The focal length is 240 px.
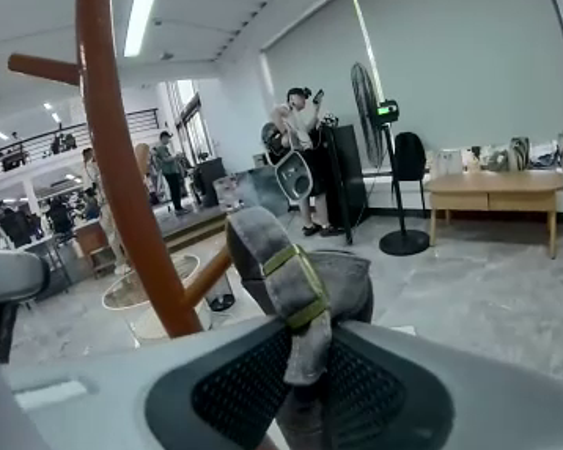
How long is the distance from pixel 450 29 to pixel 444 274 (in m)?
2.022

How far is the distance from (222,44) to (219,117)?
1469mm

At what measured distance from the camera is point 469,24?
118.5cm

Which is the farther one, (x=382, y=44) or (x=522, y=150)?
(x=382, y=44)

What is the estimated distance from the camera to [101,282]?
9.438ft

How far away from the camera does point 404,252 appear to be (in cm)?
161.2

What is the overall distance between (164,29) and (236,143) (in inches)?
89.85

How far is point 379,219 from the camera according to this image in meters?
2.386

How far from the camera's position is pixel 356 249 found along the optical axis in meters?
1.950

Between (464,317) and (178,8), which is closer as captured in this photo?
(464,317)

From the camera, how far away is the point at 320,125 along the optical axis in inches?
88.06

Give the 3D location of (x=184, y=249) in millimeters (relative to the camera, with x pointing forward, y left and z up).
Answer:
(3384, 1403, -363)

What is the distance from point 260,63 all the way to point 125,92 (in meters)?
3.614

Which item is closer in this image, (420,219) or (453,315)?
(453,315)

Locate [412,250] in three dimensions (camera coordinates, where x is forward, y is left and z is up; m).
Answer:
(1.589, -0.958, -0.206)

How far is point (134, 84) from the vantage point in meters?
3.098

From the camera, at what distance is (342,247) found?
80.06 inches

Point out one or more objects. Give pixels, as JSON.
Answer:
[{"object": "grey cap", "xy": [313, 284]}]
